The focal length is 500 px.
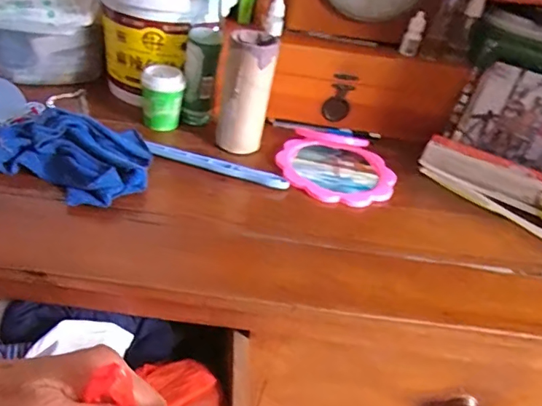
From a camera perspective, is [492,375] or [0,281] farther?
[492,375]

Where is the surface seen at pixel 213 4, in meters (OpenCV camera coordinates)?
(-0.074, -0.251, 0.622)

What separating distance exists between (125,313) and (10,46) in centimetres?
45.3

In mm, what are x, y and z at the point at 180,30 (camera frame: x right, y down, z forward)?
(-119, -225, 637)

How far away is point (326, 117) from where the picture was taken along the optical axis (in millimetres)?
746

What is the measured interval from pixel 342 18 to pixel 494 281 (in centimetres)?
39.2

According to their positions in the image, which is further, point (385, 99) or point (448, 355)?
point (385, 99)

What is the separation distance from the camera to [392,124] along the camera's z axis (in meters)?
0.754

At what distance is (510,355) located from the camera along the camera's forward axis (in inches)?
20.36

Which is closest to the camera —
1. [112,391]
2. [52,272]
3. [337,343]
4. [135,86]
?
[112,391]

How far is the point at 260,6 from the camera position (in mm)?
705

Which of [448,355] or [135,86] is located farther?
[135,86]

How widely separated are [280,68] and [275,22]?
0.200 feet

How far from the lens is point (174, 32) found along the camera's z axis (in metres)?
0.639

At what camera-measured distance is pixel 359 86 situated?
2.370 feet

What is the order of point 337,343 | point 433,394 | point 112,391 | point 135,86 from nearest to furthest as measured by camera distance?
point 112,391 < point 337,343 < point 433,394 < point 135,86

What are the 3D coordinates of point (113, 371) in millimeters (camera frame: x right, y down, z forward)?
(-80, 86, 245)

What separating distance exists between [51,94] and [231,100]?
10.95 inches

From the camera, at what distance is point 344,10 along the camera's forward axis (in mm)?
694

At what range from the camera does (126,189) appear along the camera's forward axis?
528mm

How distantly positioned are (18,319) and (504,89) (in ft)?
2.150

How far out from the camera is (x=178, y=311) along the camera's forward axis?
46.7 cm

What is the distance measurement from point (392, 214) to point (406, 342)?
169 mm
